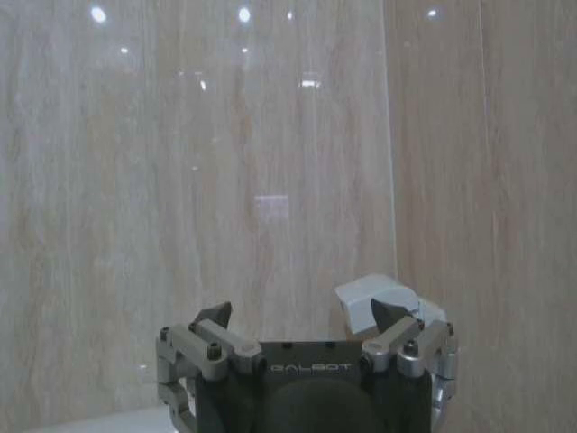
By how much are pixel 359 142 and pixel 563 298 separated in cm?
33.8

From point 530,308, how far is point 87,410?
62.0cm

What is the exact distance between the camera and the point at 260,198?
0.513 meters

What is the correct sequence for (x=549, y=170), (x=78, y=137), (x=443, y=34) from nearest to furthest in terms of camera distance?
(x=549, y=170), (x=443, y=34), (x=78, y=137)

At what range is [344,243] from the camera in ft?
1.689

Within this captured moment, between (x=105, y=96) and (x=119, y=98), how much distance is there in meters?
0.023

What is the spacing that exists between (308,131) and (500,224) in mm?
316

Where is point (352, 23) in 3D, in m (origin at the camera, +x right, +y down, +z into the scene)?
(0.121, -0.292, 0.561)

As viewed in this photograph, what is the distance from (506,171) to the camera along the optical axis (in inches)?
13.15

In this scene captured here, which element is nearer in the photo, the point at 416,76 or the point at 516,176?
the point at 516,176

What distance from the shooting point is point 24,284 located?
0.467 m

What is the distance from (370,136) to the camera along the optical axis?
540 mm

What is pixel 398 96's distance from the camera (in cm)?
55.1

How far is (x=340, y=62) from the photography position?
0.551 metres

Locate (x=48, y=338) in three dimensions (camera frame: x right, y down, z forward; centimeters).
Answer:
(-39.1, 13.9, 46.1)

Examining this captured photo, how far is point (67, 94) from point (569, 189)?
712 mm

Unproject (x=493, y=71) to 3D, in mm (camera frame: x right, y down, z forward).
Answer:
(243, -137, 344)

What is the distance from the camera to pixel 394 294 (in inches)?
16.45

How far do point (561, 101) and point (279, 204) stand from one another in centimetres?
37.3

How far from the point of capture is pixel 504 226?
34.1cm

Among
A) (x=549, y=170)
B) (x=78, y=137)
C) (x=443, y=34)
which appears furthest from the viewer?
(x=78, y=137)

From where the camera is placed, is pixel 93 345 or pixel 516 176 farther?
pixel 93 345

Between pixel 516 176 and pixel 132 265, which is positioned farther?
pixel 132 265
